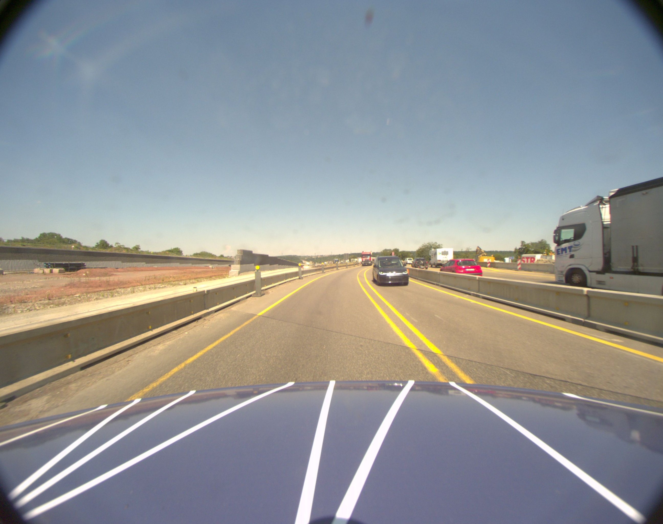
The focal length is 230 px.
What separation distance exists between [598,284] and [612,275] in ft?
2.22

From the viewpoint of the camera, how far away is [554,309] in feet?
18.5

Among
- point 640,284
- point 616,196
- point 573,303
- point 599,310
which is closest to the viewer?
point 599,310

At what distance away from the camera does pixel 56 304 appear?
13.2 metres

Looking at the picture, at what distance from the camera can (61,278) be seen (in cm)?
3318

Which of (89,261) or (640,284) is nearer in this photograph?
(640,284)

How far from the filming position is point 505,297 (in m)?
7.45

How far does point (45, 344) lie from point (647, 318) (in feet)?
30.2

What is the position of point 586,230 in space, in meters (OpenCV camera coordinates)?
(11.00, -1.49, 10.09)

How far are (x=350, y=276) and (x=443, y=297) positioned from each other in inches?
589

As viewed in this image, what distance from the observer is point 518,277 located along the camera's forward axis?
18595mm

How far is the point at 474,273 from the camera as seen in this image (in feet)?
47.2

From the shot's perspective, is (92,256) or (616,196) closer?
(616,196)

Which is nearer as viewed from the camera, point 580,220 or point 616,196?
point 616,196

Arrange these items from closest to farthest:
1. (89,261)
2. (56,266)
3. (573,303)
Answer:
(573,303) < (56,266) < (89,261)

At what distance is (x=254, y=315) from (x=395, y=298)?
5.89 meters

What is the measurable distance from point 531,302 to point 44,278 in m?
53.3

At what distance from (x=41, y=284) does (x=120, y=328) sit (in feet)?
113

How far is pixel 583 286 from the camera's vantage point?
10241 mm

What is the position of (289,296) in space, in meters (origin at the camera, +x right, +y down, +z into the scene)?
(-2.18, 1.59, 11.61)

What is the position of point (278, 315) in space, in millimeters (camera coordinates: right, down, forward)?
(-1764, 1656, 7616)

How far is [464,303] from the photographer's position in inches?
348

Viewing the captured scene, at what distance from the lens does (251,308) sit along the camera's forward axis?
29.1 ft
